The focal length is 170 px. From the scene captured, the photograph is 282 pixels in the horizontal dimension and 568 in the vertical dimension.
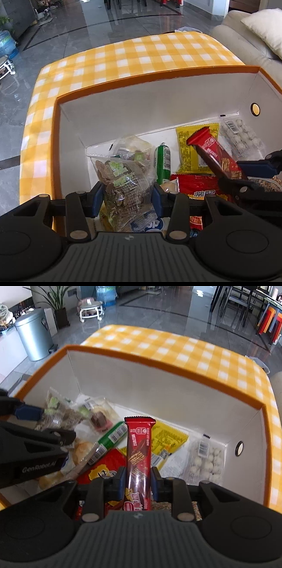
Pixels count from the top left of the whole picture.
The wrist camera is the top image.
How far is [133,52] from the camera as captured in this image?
1.298ft

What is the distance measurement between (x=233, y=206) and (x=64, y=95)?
17.8 cm

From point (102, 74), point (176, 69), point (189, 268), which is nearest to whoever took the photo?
point (189, 268)

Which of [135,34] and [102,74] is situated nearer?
[102,74]

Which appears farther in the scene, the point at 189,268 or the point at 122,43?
the point at 122,43

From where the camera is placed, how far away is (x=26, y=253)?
1.56 inches

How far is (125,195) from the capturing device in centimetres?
12.4

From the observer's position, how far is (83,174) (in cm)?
20.6

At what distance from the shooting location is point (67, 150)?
167 millimetres

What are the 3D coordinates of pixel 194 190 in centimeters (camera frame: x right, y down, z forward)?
(6.5, 5.9, 19.0)

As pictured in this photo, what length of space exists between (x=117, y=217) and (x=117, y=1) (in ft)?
9.471

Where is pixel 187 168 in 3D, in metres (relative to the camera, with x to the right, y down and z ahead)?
(0.061, 0.036, 0.212)

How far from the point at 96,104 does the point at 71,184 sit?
0.306 feet

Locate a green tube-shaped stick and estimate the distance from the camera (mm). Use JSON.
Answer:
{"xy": [163, 163], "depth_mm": 213}

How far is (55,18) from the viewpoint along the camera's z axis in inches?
81.71

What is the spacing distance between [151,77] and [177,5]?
258.8 cm

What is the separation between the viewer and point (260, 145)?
238 millimetres

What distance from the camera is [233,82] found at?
209 mm
